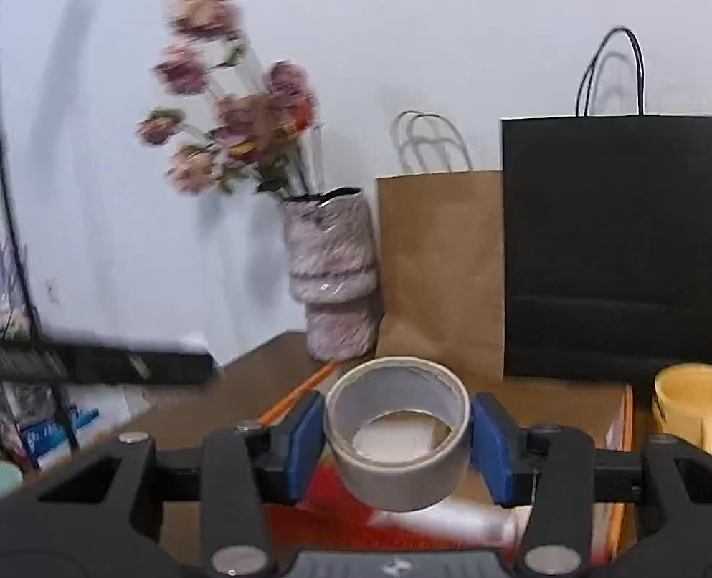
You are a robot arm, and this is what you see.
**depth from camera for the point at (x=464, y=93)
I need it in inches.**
26 in

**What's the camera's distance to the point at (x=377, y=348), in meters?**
0.78 m

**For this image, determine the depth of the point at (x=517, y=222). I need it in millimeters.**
573 mm

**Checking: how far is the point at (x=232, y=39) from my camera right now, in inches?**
21 in

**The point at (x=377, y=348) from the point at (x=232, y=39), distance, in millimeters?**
470 mm

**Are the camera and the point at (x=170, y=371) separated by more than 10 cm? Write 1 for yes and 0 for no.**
1

